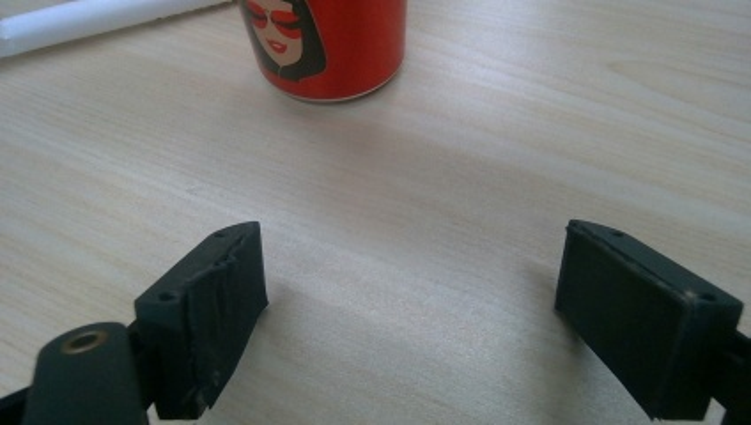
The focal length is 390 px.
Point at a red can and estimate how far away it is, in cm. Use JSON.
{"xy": [326, 43], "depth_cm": 11.7}
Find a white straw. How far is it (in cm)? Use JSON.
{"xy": [64, 22], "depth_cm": 15.7}
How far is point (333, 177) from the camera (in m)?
0.127
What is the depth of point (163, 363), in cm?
6.1
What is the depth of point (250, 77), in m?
0.151
